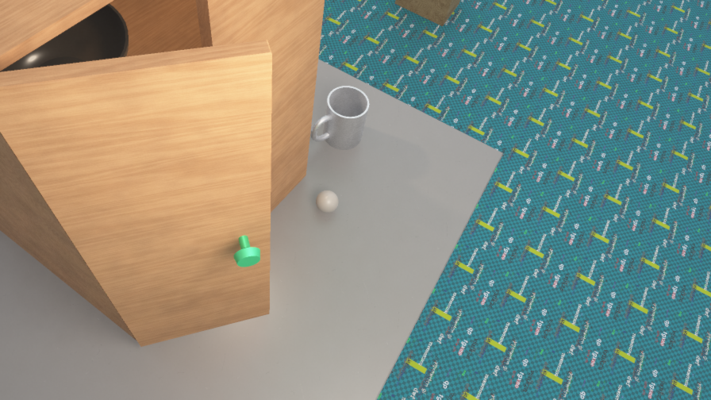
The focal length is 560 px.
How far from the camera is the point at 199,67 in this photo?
36.4 cm

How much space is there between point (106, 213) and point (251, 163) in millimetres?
128

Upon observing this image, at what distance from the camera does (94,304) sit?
761mm

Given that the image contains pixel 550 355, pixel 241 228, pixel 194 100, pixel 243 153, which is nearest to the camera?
pixel 194 100

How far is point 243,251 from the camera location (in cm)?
56.0

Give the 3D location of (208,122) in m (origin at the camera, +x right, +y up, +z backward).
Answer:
(-0.109, 0.057, -0.412)

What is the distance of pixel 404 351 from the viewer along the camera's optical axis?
1619 millimetres

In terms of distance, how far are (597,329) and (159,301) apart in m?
1.493

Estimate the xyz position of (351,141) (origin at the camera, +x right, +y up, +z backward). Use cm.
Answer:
(-0.8, 10.1, -96.1)

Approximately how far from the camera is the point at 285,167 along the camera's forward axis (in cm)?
83.1

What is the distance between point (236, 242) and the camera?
1.922ft

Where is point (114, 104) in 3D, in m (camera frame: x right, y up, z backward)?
(-0.159, 0.063, -0.368)

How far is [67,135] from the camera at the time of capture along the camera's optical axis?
0.378 m

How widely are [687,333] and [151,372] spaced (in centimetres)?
169.1

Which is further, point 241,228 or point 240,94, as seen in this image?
point 241,228

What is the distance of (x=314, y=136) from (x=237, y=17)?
16.80 inches

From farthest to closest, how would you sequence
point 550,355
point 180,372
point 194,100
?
point 550,355, point 180,372, point 194,100

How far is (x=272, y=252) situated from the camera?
33.75 inches

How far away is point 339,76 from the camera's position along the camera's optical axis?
1.066 meters

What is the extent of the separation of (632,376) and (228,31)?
1650mm

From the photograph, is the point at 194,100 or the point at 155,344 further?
the point at 155,344

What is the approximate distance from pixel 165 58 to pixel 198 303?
40.6cm

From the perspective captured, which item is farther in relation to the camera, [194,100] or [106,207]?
[106,207]
